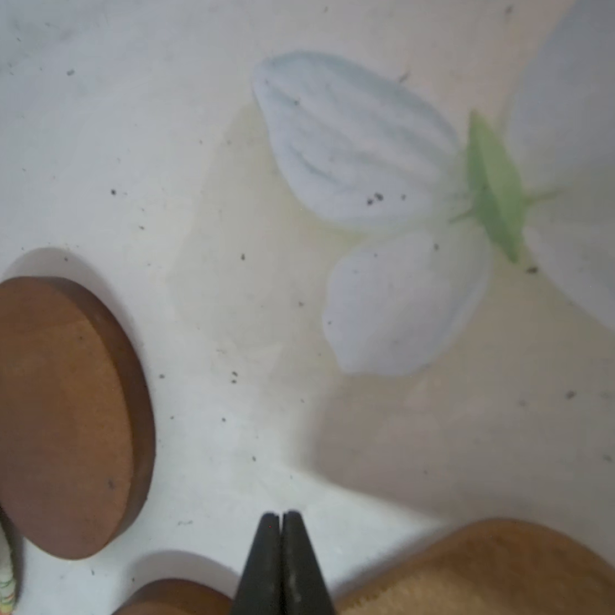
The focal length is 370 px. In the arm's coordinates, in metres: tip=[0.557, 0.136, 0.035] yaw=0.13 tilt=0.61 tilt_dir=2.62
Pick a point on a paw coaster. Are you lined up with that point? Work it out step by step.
Paw coaster: at (501, 578)
Where the gripper would land if lowered straight down: (303, 497)
Gap right in the picture ≈ 0.050 m
Gap up in the picture ≈ -0.003 m
Picture right, in the arm's axes = (cos(yaw), sin(yaw)) = (cos(0.13), sin(0.13)) = (0.992, 0.130)
Picture up, in the arm's axes = (-sin(yaw), cos(yaw)) = (-0.130, 0.992)
Move = gap right × picture right + gap up × picture up = 0.050 × (0.992, 0.130) + (-0.003) × (-0.130, 0.992) = (0.050, 0.004) m
New position = tip + move = (0.557, 0.136) + (0.050, 0.004) = (0.607, 0.140) m
Length of the move = √(0.050² + 0.004²) = 0.050 m
Lined up (within 0.02 m)? 0.050 ≥ 0.02, so no
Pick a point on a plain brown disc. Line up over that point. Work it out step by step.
Plain brown disc: at (57, 417)
Where the gripper would land if lowered straight down: (303, 497)
Gap right in the picture ≈ -0.100 m
Gap up in the picture ≈ 0.009 m
Picture right, in the arm's axes = (cos(yaw), sin(yaw)) = (cos(0.13), sin(0.13)) = (0.992, 0.130)
Picture up, in the arm's axes = (-sin(yaw), cos(yaw)) = (-0.130, 0.992)
Move = gap right × picture right + gap up × picture up = -0.100 × (0.992, 0.130) + 0.009 × (-0.130, 0.992) = (-0.100, -0.004) m
New position = tip + move = (0.557, 0.136) + (-0.100, -0.004) = (0.457, 0.132) m
Length of the move = √((-0.100)² + (-0.004)²) = 0.100 m
Already lined up (within 0.02 m)? 0.100 ≥ 0.02, so no
